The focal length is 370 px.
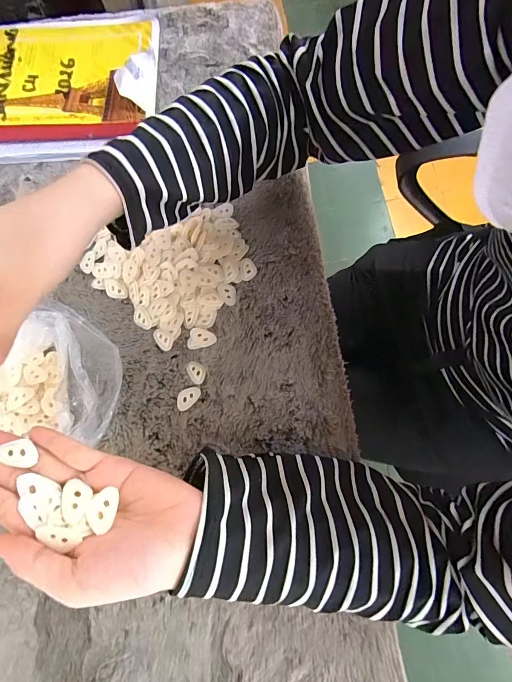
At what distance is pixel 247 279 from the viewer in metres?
0.383

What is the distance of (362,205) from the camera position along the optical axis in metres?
1.164

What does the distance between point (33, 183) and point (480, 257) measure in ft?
1.806

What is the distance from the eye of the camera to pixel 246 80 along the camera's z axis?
289 mm

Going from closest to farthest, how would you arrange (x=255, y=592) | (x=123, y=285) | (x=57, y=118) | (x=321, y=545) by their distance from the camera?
1. (x=255, y=592)
2. (x=321, y=545)
3. (x=123, y=285)
4. (x=57, y=118)

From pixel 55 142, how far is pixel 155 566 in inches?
18.26

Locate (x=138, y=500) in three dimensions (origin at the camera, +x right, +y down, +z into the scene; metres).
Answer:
(-0.074, 0.100, 0.231)

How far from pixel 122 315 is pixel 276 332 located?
162 mm

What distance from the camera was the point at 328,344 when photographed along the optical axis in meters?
0.366

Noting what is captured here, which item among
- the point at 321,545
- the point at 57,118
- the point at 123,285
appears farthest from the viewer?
the point at 57,118

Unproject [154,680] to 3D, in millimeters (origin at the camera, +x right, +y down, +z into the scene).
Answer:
(-80, 269, 290)

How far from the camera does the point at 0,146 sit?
0.434m

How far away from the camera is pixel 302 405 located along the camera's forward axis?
1.133 feet

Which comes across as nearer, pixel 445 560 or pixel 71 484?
pixel 71 484

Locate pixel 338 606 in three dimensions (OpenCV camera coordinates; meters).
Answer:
(0.057, 0.184, 0.254)

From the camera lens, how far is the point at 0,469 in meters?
0.229

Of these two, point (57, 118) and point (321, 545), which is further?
point (57, 118)

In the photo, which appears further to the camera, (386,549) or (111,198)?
(386,549)

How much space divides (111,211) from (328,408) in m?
0.245

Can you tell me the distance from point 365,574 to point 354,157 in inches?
14.06

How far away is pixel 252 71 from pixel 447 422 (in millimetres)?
482

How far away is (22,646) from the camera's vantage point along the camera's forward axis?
0.987ft

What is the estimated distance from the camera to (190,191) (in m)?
0.292
